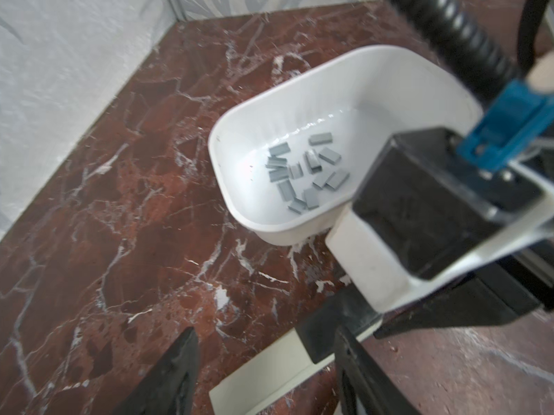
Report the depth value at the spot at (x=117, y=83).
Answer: About 0.492 m.
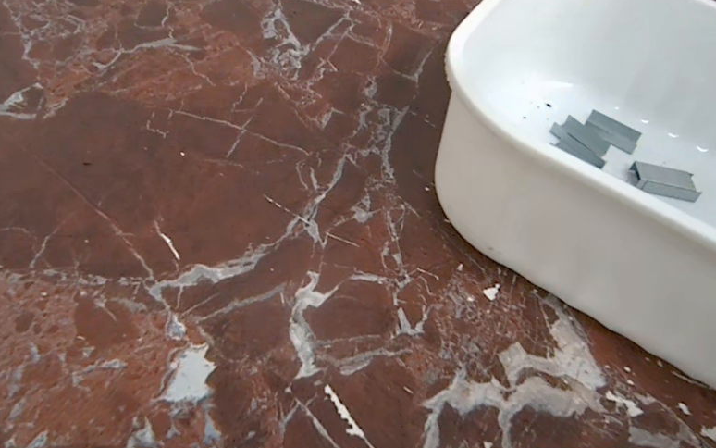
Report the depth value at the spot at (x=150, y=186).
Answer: About 0.248 m.
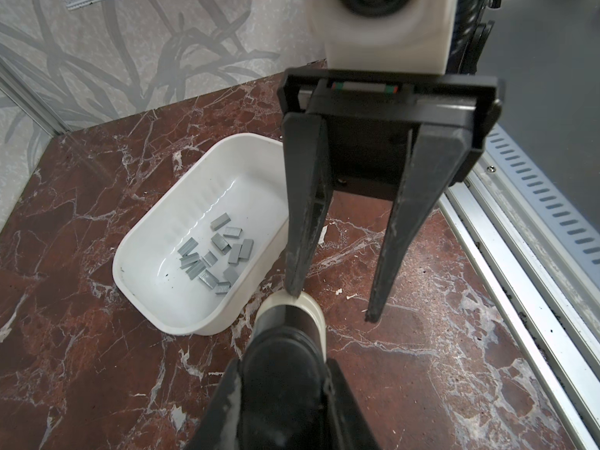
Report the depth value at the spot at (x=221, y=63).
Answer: About 0.601 m.
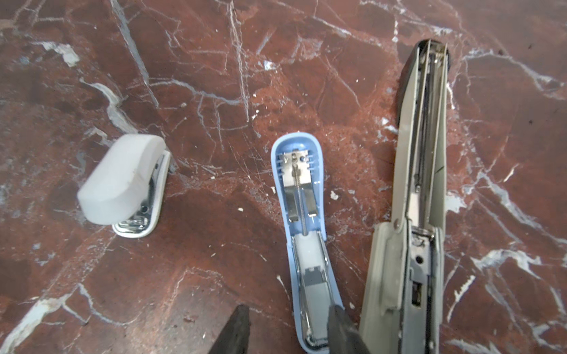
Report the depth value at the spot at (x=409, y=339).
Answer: About 0.103 m.
